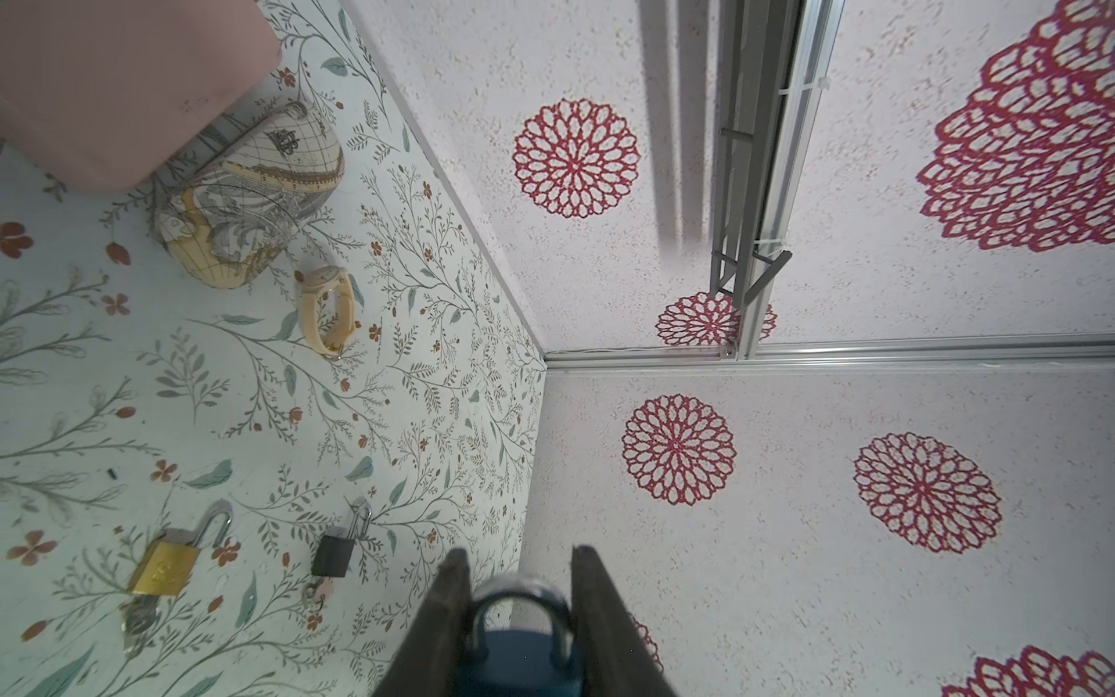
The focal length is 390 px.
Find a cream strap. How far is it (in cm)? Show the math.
Position in the image: (327, 279)
Opposite edges: (299, 312), (355, 311)
Span in pixels = sqrt((355 - 299)**2 + (312 - 311)**2) = 56 px
Physical span ~ 4.6 cm
Depth = focal length * physical span / span in pixels = 390 * 4.6 / 56 = 32.0 cm
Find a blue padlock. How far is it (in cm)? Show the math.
Position in the image: (513, 661)
Opposite edges: (466, 635), (572, 635)
Span in pixels = 572 - 466 = 106 px
Physical span ~ 1.8 cm
Depth = focal length * physical span / span in pixels = 390 * 1.8 / 106 = 6.6 cm
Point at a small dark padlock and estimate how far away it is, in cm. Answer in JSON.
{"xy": [334, 548], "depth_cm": 33.2}
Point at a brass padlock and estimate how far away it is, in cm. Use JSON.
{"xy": [160, 577], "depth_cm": 22.3}
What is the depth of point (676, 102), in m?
0.45
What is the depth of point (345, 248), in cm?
36.8
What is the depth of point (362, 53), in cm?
39.5
